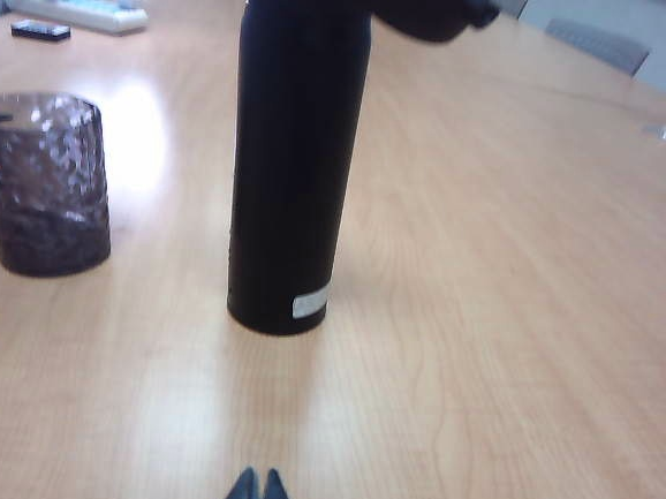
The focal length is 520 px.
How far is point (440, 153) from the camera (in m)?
0.631
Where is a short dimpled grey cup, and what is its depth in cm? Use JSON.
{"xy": [42, 186], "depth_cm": 30.6}
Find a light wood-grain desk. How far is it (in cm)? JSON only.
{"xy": [482, 347], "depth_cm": 32.9}
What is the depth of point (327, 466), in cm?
24.4
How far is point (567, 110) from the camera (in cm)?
88.1
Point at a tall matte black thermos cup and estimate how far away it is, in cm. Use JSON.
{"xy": [297, 173], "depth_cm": 26.0}
